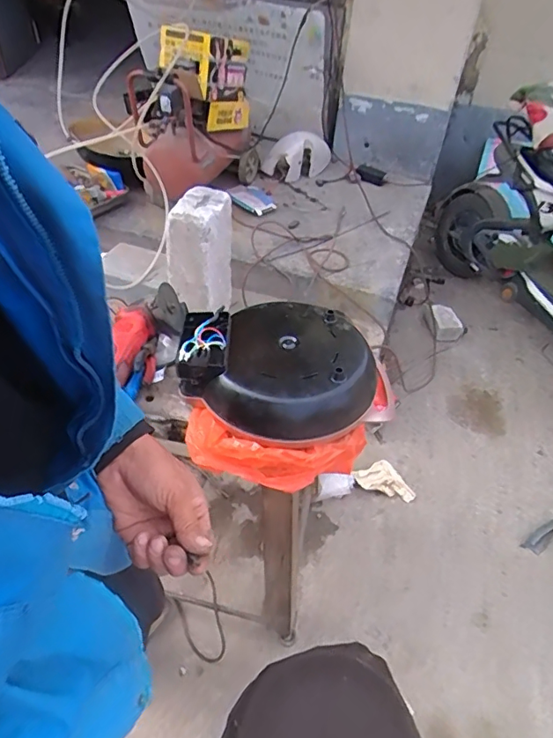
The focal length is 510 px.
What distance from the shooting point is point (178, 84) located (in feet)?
5.865

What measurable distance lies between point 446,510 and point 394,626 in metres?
0.426

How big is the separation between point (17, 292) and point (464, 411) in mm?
1884

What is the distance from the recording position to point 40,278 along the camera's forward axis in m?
0.260

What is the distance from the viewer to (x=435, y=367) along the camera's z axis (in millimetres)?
2153

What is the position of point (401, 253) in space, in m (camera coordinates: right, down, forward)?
(0.492, -0.454, 1.992)

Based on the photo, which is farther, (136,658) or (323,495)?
(323,495)

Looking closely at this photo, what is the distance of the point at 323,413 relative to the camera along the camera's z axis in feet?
2.764

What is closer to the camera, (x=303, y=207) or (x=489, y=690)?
(x=489, y=690)

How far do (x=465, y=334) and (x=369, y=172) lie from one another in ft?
3.127

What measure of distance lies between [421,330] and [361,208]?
0.613m

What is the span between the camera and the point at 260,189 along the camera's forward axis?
2334 mm

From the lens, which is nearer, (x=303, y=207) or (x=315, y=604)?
(x=315, y=604)

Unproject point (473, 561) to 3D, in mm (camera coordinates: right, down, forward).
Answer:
(597, 584, 1540)

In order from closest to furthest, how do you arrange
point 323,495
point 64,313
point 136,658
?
point 64,313
point 136,658
point 323,495

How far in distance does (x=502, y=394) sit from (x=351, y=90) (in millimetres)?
1663

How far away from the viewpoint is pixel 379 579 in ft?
4.792

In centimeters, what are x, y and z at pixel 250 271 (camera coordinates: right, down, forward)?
(-9.8, -36.8, 191.8)

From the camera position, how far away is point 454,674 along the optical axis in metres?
1.313

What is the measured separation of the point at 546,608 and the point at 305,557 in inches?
28.21

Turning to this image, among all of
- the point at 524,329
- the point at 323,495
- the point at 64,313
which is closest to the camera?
the point at 64,313

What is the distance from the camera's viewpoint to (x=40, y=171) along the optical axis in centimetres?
22.3

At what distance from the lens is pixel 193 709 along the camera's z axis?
118.7cm
